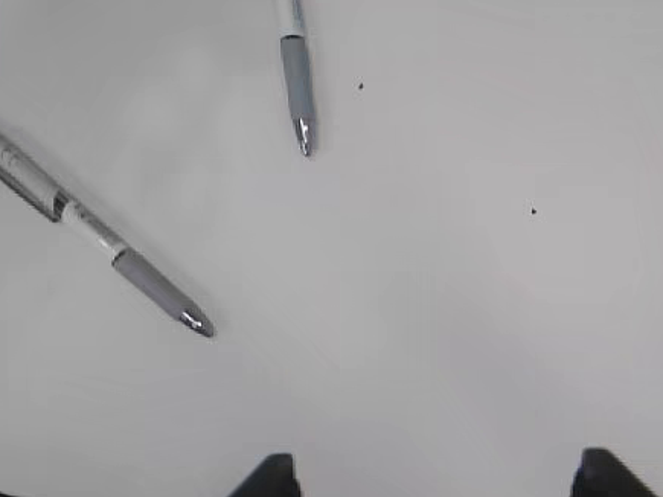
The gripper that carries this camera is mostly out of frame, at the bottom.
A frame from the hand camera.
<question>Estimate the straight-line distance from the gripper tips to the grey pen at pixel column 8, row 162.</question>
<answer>Approximately 32.4 cm.</answer>
